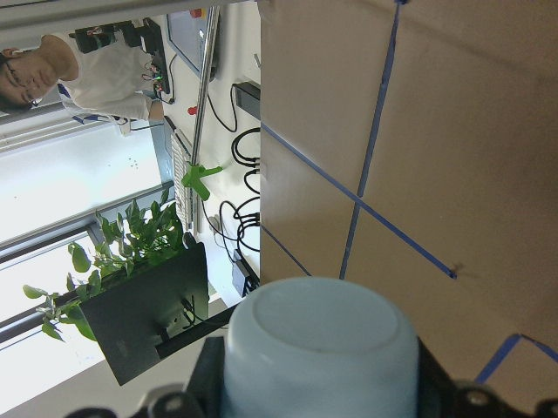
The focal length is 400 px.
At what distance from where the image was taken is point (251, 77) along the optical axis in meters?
0.783

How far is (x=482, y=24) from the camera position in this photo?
333 millimetres

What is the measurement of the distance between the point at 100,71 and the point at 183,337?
0.944 meters

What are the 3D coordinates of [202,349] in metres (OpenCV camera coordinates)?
(-0.029, 0.051, 0.143)

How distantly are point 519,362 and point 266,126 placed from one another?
18.97 inches

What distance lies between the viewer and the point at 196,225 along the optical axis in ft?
4.777

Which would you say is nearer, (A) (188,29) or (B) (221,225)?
(A) (188,29)

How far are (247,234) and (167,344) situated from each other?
15.41 inches

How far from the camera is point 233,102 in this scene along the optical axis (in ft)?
2.906

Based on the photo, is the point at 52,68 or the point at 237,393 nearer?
the point at 237,393

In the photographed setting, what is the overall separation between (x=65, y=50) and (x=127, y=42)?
0.364 m

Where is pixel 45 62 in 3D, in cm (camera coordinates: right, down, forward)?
(-75.4, -45.7, 127.1)

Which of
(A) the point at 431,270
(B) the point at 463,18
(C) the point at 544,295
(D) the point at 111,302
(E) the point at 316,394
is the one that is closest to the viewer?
(E) the point at 316,394

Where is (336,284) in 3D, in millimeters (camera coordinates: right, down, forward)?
(19, 28, 143)

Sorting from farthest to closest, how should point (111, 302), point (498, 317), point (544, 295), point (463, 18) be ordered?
point (111, 302), point (498, 317), point (544, 295), point (463, 18)

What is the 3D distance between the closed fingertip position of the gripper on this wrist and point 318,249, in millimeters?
535

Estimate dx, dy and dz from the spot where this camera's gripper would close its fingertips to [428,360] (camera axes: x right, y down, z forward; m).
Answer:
(0.036, -0.010, -0.029)

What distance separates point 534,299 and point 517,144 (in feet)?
0.513

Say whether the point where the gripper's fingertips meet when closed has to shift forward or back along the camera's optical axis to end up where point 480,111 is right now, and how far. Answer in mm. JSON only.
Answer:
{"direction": "forward", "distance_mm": 203}

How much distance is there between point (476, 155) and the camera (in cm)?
38.3

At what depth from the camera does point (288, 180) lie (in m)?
0.686

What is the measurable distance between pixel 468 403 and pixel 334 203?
1.648ft

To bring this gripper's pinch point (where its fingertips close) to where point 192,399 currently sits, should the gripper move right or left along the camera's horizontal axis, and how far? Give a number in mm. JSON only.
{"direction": "left", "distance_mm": 36}

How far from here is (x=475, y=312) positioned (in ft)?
1.504

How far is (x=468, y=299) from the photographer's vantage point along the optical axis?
0.459 meters

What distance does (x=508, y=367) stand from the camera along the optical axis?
0.450 metres

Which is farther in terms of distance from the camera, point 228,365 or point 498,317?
point 498,317
